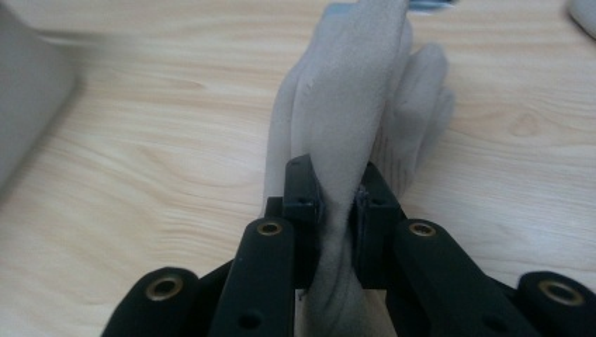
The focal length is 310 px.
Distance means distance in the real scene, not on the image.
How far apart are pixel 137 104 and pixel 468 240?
240mm

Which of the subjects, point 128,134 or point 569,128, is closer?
point 569,128

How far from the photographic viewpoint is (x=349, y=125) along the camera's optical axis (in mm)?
93

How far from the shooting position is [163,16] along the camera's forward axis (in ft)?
0.928

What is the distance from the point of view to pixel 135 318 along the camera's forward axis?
0.050 m

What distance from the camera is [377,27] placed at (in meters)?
0.116

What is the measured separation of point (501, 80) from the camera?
0.557 feet

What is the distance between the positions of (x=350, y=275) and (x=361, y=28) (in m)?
0.091

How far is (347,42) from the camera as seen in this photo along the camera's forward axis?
4.52 inches

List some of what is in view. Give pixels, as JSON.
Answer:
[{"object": "pale grey-beige glove", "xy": [366, 90]}]

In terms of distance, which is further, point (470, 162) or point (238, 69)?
point (238, 69)

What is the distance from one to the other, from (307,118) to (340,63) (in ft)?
0.082

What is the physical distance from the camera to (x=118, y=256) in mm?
180

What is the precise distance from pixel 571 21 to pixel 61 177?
34.6cm

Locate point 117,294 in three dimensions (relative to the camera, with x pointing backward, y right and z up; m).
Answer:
(-0.170, -0.101, -0.071)

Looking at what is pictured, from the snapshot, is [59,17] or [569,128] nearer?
[569,128]

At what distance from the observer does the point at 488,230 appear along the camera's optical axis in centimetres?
13.8

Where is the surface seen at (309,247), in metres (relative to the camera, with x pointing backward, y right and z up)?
(-0.081, 0.003, -0.021)
